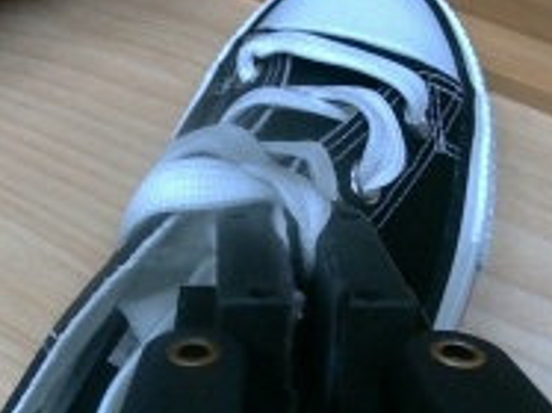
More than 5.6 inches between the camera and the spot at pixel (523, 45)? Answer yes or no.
Yes.

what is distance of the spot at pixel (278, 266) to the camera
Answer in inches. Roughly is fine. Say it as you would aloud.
Three inches.

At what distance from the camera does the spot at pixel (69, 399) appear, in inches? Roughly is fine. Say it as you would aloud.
Five inches.

